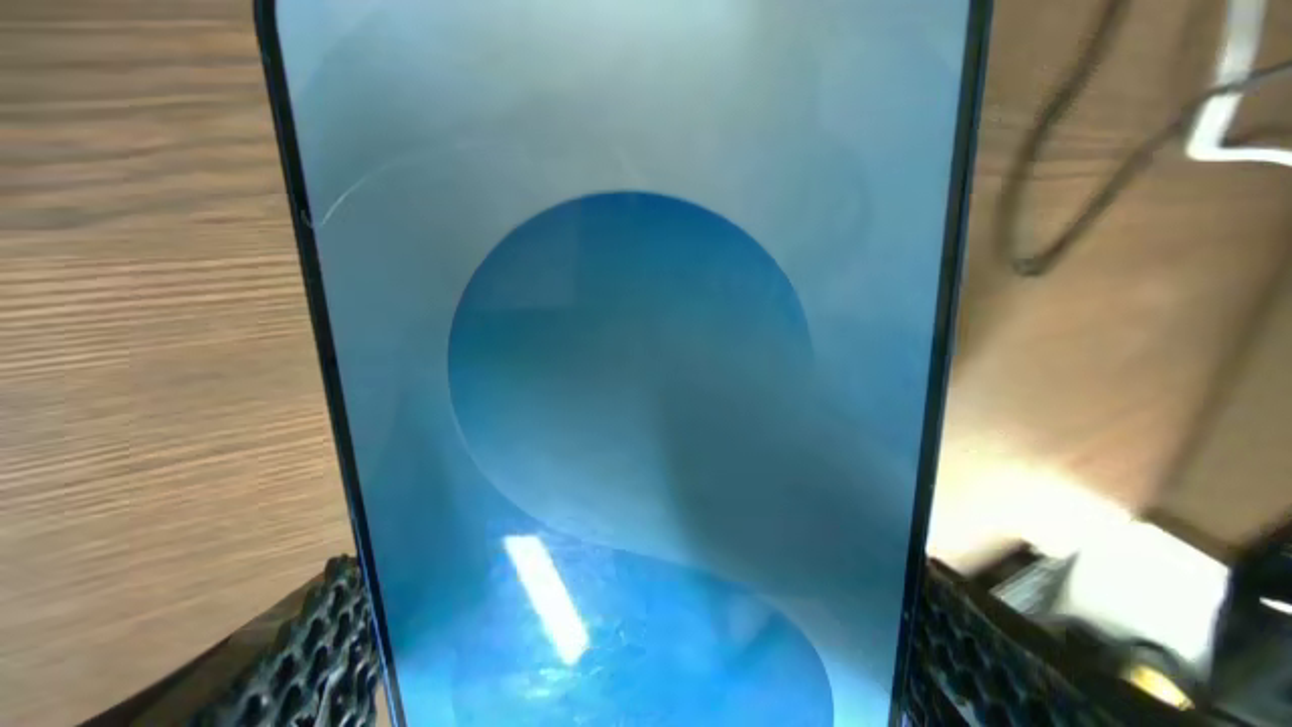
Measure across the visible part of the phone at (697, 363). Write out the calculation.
Real size ≈ 7.5 cm
Edge pixels: (321, 363), (947, 363)
Size in pixels = 947 - 321 = 626 px
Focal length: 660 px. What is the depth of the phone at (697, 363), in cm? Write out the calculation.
Distance = focal length × real size / size in pixels = 660 × 7.5 / 626 = 7.9 cm
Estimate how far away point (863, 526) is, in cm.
8.4
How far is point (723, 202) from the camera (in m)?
0.072
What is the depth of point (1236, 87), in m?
0.403
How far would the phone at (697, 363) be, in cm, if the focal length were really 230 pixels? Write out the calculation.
Distance = focal length × real size / size in pixels = 230 × 7.5 / 626 = 2.8 cm
